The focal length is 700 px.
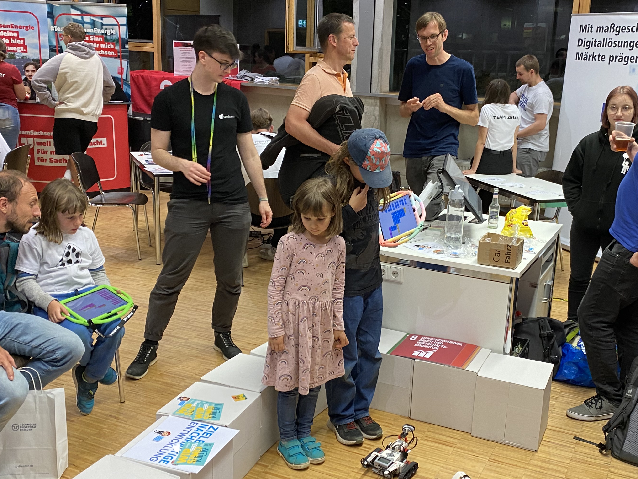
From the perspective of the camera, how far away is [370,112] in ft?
25.3

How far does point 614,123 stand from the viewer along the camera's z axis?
3.28 meters

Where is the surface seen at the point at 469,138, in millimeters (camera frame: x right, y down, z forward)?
(1586, -1060, 7225)

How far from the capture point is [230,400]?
288 cm

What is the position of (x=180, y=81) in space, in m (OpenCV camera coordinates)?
(-0.69, -0.79, 3.57)

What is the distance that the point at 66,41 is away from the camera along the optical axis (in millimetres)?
6927

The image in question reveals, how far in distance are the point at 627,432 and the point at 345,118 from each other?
6.34 ft

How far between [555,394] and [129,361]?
234cm

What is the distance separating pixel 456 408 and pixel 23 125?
5828 mm

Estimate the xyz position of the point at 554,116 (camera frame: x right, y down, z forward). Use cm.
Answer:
(245, -128, 710)

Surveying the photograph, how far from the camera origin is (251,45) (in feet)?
31.3

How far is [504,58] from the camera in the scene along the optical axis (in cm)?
770

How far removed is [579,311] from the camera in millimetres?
3306

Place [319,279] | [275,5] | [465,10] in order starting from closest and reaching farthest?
[319,279], [465,10], [275,5]

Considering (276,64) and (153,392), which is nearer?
(153,392)

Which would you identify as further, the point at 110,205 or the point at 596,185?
the point at 110,205

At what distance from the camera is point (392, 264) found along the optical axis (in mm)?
3465

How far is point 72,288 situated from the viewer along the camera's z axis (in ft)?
10.6

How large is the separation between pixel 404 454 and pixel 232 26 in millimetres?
8224

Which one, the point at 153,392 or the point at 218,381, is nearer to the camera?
the point at 218,381

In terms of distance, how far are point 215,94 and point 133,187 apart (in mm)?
3319

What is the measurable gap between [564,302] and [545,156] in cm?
225

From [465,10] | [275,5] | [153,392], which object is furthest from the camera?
[275,5]
